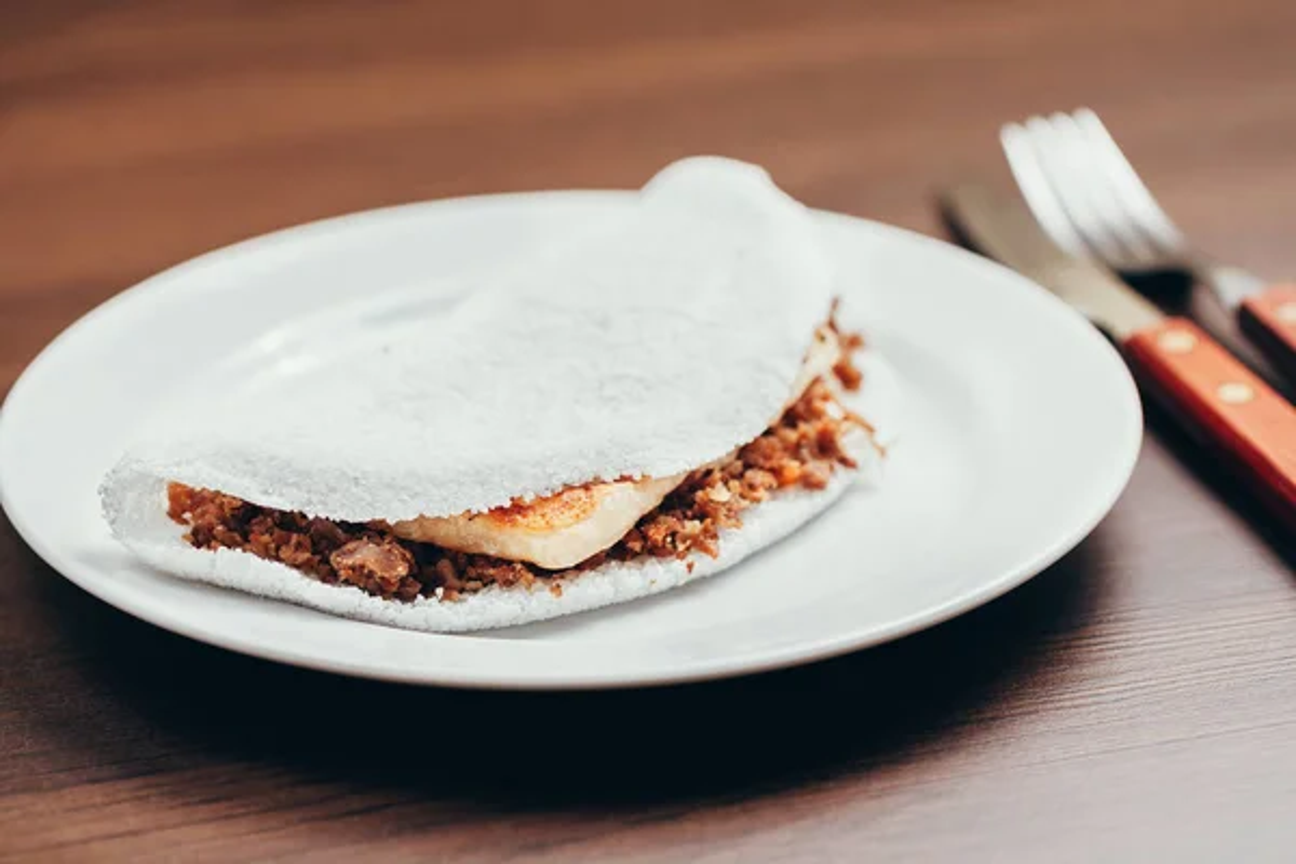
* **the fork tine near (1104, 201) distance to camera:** 67.2 centimetres
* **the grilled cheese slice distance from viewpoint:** 48.4 centimetres
